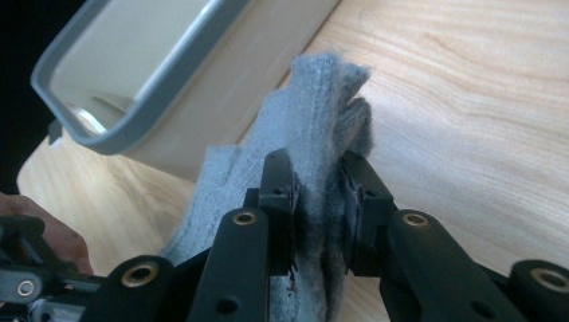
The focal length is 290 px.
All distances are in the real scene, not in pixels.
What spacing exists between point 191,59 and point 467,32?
17.7 cm

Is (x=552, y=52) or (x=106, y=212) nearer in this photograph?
(x=552, y=52)

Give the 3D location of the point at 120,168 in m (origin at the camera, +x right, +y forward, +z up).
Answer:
(-0.167, 0.296, -0.008)

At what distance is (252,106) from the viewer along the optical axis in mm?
228

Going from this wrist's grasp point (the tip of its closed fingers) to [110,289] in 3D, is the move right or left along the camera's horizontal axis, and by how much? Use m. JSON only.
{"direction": "left", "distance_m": 0.041}

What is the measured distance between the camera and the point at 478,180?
15.2 cm

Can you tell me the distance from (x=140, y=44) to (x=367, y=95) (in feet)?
0.838

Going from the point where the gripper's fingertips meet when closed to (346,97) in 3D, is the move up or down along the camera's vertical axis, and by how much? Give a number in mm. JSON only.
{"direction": "up", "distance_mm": 31}

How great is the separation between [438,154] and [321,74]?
0.348 ft

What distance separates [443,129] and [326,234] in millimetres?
121

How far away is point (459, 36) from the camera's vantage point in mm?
190

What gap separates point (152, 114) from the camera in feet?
0.543

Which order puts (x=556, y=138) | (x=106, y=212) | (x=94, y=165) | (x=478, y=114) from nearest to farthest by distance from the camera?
(x=556, y=138), (x=478, y=114), (x=106, y=212), (x=94, y=165)

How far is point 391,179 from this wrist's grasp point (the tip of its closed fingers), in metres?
0.081

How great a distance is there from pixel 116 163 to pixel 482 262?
1.048 ft

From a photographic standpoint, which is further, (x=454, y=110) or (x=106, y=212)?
(x=106, y=212)

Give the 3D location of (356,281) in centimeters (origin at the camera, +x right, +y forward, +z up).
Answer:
(3.9, 15.8, -6.5)

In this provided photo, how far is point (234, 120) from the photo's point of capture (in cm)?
22.0

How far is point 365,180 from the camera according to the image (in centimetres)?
8.3

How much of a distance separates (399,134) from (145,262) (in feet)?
0.529

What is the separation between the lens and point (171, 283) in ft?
0.184

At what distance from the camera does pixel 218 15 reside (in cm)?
16.9

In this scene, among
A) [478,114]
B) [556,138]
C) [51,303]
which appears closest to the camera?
[51,303]

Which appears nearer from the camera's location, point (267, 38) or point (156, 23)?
point (267, 38)

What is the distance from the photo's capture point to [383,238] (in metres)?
0.073

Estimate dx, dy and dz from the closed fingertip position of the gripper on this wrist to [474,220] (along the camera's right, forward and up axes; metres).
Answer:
(0.087, 0.033, -0.024)

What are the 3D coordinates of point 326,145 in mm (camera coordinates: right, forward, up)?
(14, 95, 5)
